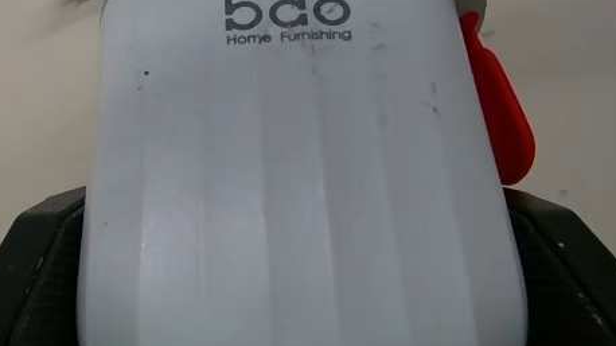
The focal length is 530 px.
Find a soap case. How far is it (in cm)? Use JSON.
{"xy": [297, 222], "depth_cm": 6.6}
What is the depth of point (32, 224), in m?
0.076
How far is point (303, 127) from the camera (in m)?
0.071
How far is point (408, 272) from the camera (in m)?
0.064
